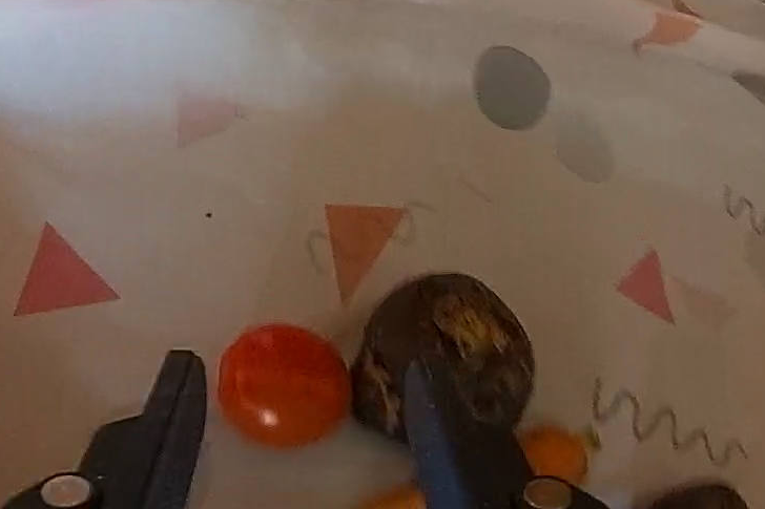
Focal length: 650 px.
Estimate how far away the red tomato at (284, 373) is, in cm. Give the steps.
Real size ≈ 2.8 cm
Opposite edges: (284, 324), (284, 446)
Size in the image = 446 - 324 = 122 px
Depth = focal length × real size / size in the image = 650 × 2.8 / 122 = 14.9 cm
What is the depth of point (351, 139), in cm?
20.0
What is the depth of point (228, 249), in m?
0.173
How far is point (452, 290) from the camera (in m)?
0.157
